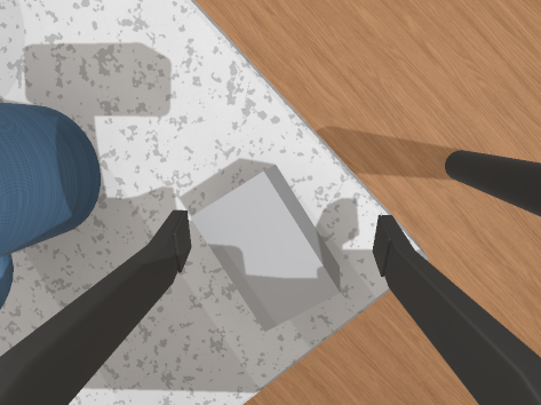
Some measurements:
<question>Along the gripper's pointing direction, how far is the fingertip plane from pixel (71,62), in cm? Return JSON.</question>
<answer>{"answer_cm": 6.0}</answer>
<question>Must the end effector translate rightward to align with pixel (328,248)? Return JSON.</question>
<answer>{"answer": true}</answer>
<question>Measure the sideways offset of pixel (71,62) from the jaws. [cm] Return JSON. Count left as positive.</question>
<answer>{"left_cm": 10.1}</answer>
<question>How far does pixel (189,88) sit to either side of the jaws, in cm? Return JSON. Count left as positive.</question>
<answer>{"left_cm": 4.4}</answer>
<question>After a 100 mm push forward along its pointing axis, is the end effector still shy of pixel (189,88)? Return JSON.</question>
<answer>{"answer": false}</answer>
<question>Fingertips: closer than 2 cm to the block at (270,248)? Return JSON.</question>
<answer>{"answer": true}</answer>
